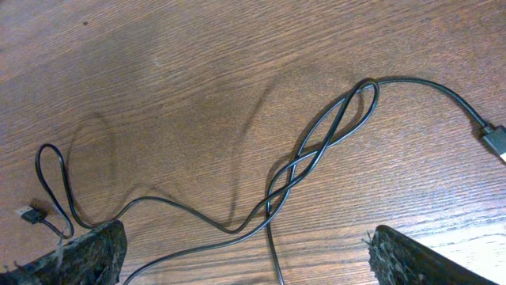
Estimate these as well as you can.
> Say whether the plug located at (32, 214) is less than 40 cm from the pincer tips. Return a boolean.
true
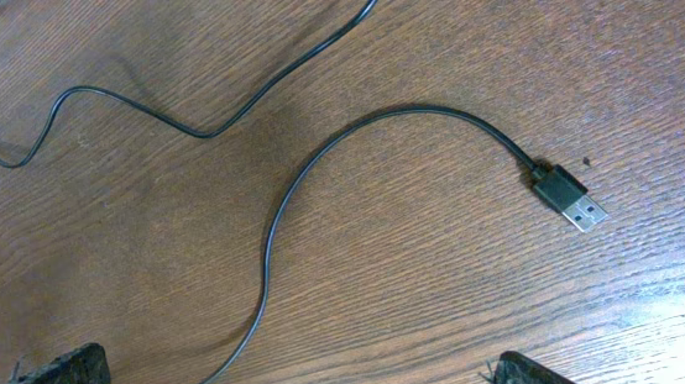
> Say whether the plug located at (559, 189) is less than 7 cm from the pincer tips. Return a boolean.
false
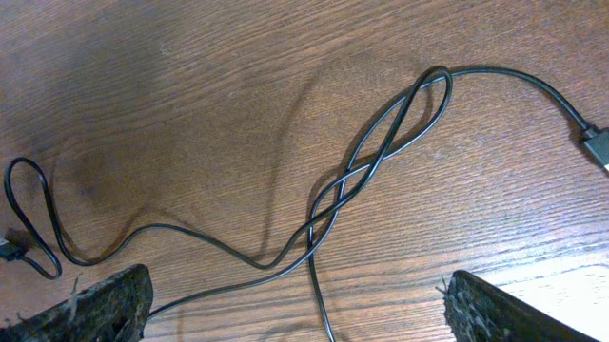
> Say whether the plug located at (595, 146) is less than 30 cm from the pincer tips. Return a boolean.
true
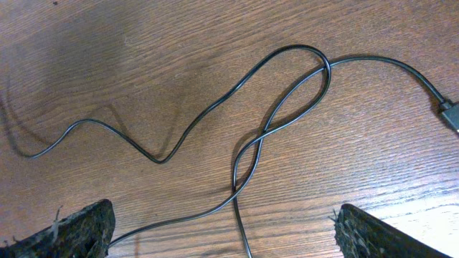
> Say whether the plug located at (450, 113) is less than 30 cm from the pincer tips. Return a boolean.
true
